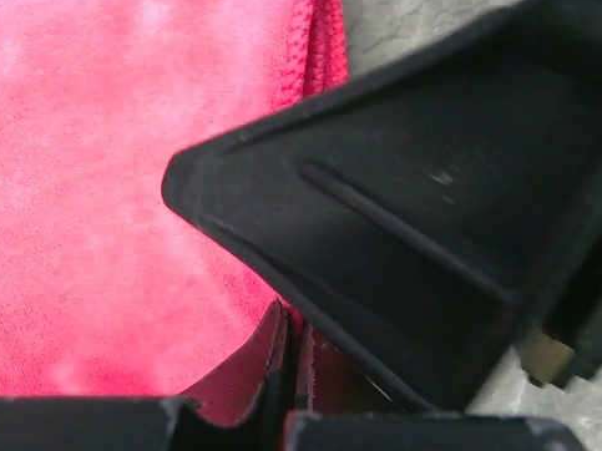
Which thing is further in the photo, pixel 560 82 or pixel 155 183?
pixel 155 183

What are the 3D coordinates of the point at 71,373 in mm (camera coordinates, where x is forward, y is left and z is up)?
(190, 90, -58)

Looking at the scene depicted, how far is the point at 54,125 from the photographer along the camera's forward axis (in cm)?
17.7

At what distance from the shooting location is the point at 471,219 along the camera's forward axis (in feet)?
0.273

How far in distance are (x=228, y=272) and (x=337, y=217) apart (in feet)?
0.322

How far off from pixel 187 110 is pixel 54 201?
0.059 metres

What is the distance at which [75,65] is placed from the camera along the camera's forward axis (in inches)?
6.86

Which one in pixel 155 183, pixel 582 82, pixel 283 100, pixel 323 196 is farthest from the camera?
pixel 155 183

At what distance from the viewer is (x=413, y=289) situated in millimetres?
86

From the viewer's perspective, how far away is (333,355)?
0.099 meters

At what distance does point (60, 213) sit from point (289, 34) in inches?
4.11

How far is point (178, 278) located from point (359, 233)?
0.113 meters

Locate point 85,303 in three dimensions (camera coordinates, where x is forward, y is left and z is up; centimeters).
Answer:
(18.7, 8.2, -3.0)

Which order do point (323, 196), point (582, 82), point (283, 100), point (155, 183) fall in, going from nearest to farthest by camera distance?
1. point (582, 82)
2. point (323, 196)
3. point (283, 100)
4. point (155, 183)

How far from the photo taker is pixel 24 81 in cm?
17.4

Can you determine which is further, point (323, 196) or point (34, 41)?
point (34, 41)

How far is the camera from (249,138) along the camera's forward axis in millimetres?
98

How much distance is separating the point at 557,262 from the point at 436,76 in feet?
0.118

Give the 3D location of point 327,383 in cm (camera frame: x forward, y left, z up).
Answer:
(8.5, -0.5, -2.8)

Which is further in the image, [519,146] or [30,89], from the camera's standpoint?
[30,89]

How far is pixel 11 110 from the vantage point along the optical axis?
17.6cm

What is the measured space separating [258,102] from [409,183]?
0.321 feet

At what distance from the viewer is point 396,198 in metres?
0.088
